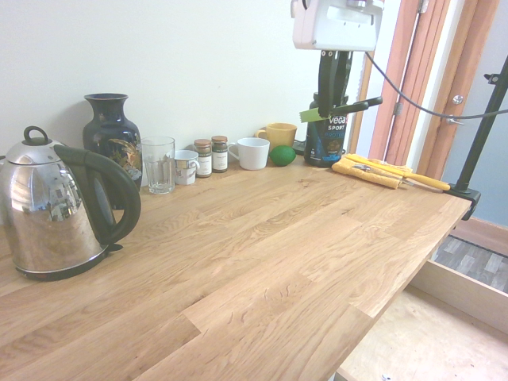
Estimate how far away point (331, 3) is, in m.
0.411
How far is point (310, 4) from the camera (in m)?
0.399
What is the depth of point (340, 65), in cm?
50.2
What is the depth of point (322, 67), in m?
0.485
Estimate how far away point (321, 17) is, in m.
0.405
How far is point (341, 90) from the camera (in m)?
0.515
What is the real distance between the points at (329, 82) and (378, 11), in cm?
14.5
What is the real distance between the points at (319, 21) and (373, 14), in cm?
15.8
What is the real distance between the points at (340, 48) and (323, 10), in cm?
7.4
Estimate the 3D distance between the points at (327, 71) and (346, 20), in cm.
7.3
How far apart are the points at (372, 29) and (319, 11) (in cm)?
16.3
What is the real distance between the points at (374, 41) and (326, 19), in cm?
15.8
